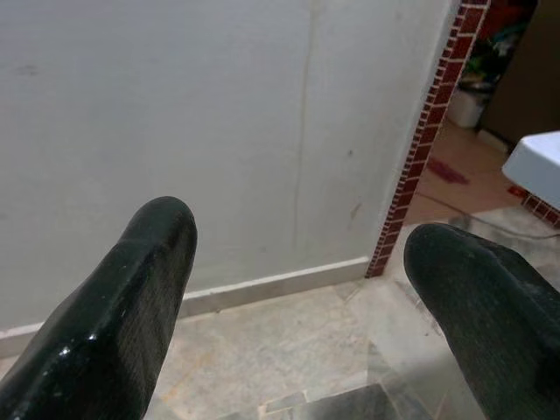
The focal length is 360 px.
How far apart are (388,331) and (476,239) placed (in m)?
0.997

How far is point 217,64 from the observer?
0.617 m

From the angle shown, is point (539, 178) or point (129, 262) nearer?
point (129, 262)

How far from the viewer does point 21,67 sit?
52.8cm

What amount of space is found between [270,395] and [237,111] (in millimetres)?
651

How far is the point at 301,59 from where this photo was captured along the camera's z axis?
2.176 ft

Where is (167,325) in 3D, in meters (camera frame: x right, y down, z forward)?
(-0.025, 0.026, 0.080)

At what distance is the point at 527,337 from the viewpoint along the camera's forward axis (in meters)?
0.061

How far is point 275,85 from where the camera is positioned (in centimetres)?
67.5

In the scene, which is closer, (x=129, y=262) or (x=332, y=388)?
(x=129, y=262)

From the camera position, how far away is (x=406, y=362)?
3.018 feet

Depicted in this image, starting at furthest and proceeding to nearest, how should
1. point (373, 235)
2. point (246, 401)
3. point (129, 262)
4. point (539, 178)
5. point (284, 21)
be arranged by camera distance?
1. point (373, 235)
2. point (246, 401)
3. point (284, 21)
4. point (539, 178)
5. point (129, 262)

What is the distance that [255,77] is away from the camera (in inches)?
25.71

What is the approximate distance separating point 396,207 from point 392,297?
0.301 meters

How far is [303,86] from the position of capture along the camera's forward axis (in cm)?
69.7

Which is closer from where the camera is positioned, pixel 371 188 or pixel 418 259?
pixel 418 259

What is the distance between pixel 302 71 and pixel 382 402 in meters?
0.776

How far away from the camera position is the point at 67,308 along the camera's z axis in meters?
0.059

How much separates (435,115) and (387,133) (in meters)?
0.113

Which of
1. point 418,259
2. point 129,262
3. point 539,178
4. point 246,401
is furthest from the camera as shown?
point 246,401

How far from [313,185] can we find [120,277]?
0.795 m

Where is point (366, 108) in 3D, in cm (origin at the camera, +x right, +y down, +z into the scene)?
(19.1, -22.5, 77.7)

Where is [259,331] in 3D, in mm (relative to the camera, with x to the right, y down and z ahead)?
(-54, 327, 956)
